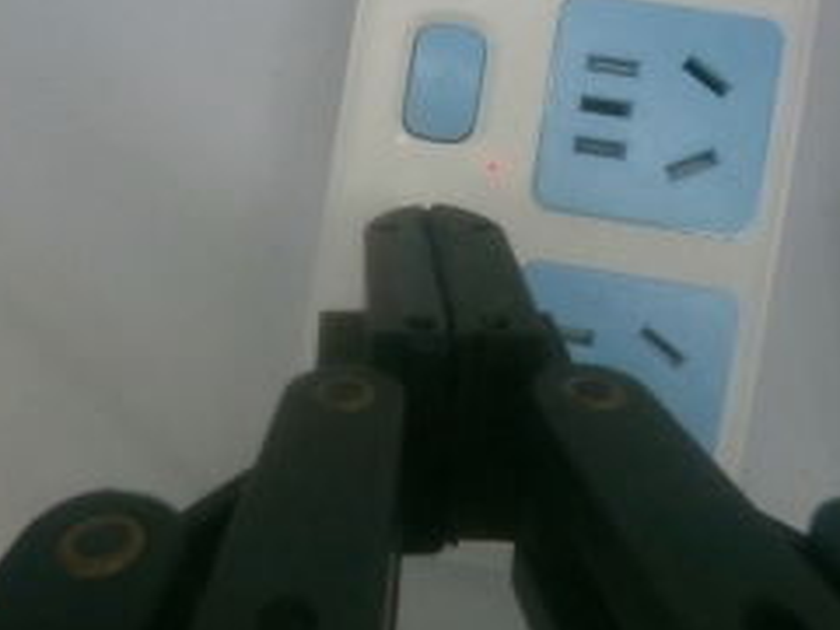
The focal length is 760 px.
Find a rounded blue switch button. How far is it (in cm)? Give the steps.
Position in the image: (446, 82)
Endpoints: (434, 142), (454, 24)
Apparent size = √((454 - 434)² + (142 - 24)²) = 120 px
Physical size ≈ 1.9 cm
Depth = focal length · physical size / apparent size = 760 · 1.9 / 120 = 12.0 cm
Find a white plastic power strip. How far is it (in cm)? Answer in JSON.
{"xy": [600, 61], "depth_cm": 11.8}
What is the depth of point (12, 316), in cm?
15.5
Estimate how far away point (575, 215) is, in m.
0.119
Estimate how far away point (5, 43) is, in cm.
15.5
